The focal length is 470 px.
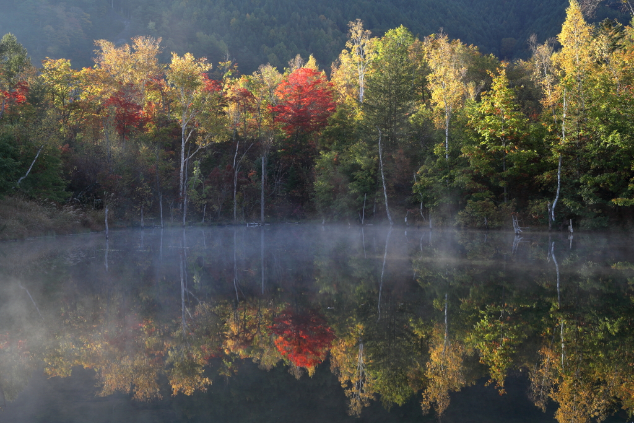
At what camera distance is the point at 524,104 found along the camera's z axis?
4266 centimetres

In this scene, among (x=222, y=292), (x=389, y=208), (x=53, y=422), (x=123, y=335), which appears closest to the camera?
(x=53, y=422)

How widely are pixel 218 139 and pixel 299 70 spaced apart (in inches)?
422

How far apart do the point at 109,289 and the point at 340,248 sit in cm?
1196

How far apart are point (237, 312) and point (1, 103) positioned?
1333 inches

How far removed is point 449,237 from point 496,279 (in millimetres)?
14794

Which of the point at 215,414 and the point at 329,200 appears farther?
the point at 329,200

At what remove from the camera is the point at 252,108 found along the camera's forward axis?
45.7 m

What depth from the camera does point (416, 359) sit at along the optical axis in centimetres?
673

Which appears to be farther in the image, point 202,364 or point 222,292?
point 222,292

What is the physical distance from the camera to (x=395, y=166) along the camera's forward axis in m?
38.1

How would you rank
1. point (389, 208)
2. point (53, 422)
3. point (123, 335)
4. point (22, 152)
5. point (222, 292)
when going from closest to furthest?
1. point (53, 422)
2. point (123, 335)
3. point (222, 292)
4. point (22, 152)
5. point (389, 208)

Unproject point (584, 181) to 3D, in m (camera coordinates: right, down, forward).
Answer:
(15.89, -1.76, 28.14)

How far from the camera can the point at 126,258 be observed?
17844mm

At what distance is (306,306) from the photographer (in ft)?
32.9

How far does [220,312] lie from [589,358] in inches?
252

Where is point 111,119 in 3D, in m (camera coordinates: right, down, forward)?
(-16.63, -7.45, 38.31)

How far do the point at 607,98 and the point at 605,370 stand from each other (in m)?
26.8

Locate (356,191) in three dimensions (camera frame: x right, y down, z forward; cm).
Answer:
(327, -162, 3881)

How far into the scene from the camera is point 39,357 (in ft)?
22.3

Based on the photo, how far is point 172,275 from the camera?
46.0ft

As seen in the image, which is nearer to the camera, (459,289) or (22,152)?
(459,289)

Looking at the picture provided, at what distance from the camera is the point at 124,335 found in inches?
311
